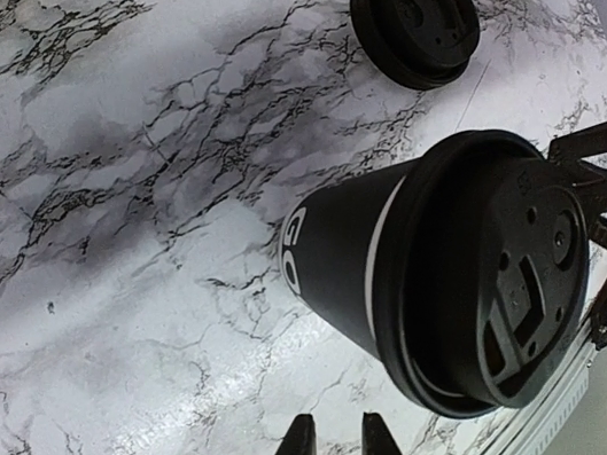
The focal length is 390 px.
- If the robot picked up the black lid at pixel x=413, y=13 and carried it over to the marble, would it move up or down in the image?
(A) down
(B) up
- (A)
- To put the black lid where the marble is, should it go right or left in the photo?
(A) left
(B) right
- (A)
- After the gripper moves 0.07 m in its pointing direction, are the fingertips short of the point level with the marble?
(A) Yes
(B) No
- (A)
